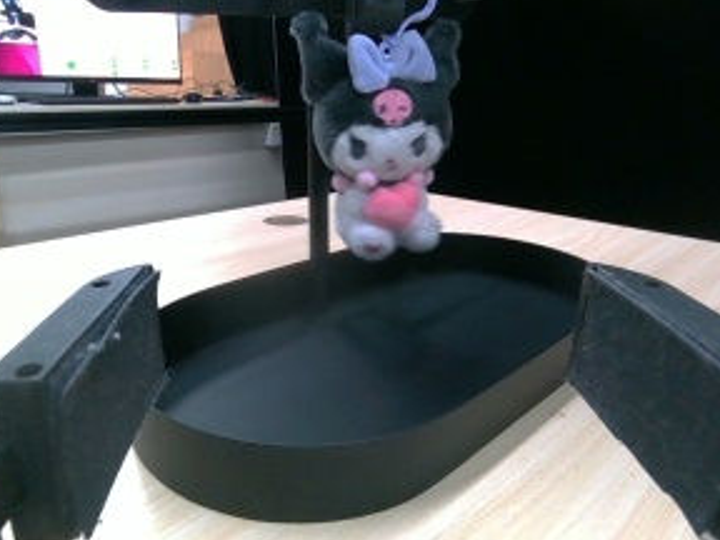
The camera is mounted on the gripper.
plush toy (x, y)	column 383, row 136
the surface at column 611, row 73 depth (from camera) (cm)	91.5
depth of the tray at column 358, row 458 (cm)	17.4
